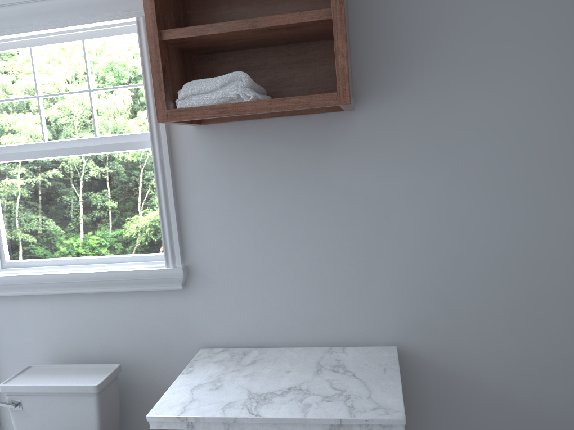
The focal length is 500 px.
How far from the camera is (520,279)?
74.8 inches

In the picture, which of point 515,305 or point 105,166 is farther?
point 105,166

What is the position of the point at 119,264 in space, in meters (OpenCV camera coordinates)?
(-0.74, 0.22, 2.20)

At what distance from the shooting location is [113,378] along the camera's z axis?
6.81 ft

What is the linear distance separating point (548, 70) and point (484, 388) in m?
1.23

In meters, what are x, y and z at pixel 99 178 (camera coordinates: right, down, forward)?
(-5.12, -1.00, 13.65)

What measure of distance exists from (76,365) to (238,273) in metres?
0.83

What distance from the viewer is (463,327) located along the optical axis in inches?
77.3

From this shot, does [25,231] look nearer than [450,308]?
No

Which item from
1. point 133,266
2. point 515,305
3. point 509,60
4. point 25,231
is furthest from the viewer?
point 25,231

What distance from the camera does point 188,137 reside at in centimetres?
203

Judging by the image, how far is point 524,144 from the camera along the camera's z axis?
1.83 meters

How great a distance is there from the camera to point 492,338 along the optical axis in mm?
1951

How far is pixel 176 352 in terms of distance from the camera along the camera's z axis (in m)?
2.19

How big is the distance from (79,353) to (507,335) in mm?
1836

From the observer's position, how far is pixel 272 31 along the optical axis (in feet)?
5.45

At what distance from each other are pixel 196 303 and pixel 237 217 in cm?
42

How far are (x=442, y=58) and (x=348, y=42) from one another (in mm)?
384

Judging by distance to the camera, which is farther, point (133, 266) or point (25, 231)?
point (25, 231)

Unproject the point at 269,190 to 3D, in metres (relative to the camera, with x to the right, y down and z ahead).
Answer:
(-0.07, -0.10, 2.01)

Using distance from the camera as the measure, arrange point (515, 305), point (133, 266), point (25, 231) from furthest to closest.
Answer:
1. point (25, 231)
2. point (133, 266)
3. point (515, 305)

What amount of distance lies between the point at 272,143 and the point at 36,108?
13.6m

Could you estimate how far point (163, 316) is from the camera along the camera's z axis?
2.17m
